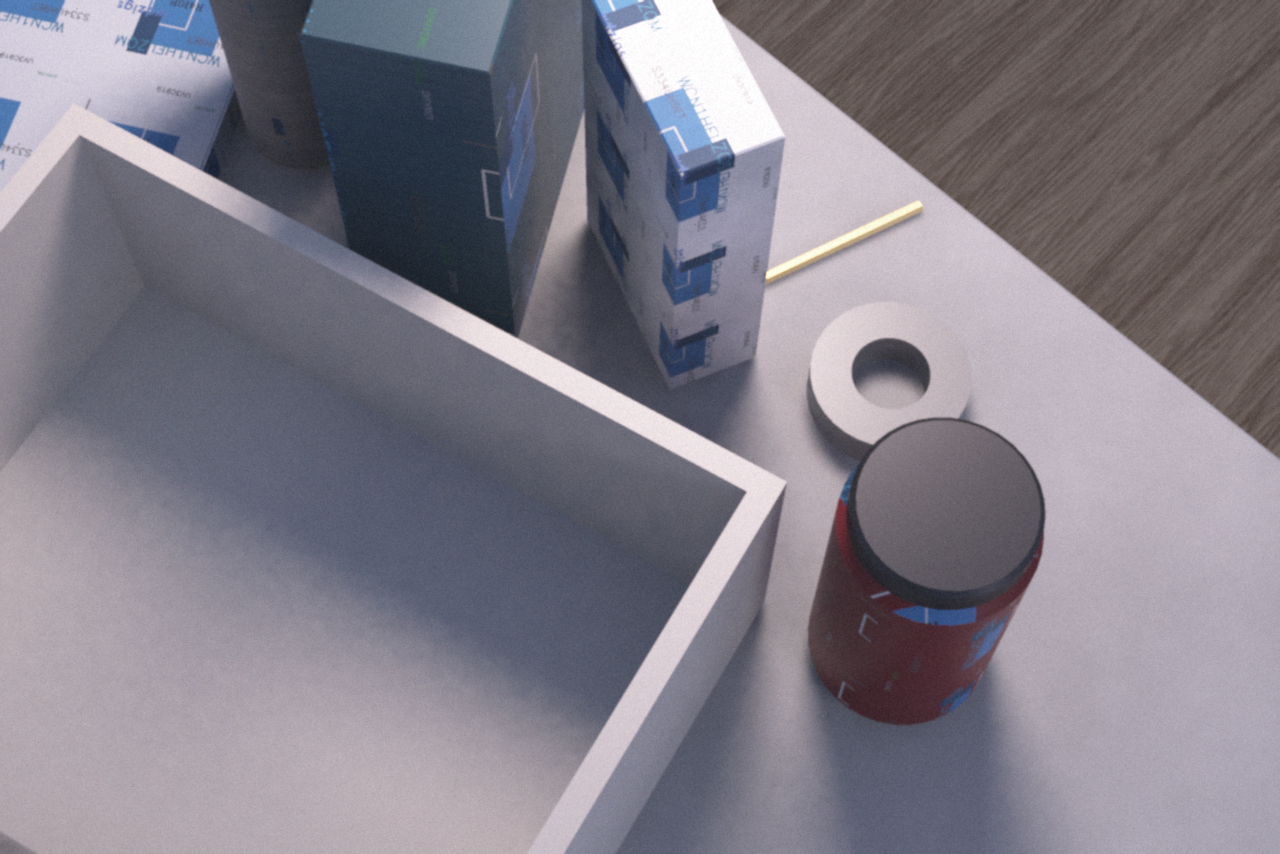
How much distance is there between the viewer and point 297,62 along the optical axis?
2.739 feet

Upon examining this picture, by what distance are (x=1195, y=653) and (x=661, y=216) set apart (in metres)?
0.272

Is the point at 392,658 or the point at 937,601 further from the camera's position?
the point at 392,658

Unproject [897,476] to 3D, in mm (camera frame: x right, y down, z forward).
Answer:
(85, 16, 699)

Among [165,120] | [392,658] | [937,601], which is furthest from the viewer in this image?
[165,120]

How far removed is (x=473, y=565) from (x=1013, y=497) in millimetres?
234

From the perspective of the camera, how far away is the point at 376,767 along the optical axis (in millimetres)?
798

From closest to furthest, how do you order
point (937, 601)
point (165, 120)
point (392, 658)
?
point (937, 601) → point (392, 658) → point (165, 120)

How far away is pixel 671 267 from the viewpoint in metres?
0.780

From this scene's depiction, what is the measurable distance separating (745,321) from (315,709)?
0.226 metres

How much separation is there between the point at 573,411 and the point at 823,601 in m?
0.114

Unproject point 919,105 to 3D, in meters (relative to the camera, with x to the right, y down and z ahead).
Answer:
(0.267, -0.307, 2.019)

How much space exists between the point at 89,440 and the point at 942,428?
35.5 cm

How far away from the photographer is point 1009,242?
6.425 feet

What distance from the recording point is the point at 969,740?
80.8 cm

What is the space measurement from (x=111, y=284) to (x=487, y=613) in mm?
204

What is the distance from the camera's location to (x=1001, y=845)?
2.596 ft

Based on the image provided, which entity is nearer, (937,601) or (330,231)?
(937,601)

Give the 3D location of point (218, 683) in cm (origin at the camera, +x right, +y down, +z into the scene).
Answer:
(-16.2, 9.8, 81.1)

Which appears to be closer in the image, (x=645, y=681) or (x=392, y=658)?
(x=645, y=681)

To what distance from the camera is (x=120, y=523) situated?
2.750 feet

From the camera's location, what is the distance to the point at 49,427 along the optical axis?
855mm

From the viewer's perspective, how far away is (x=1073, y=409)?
2.842 ft
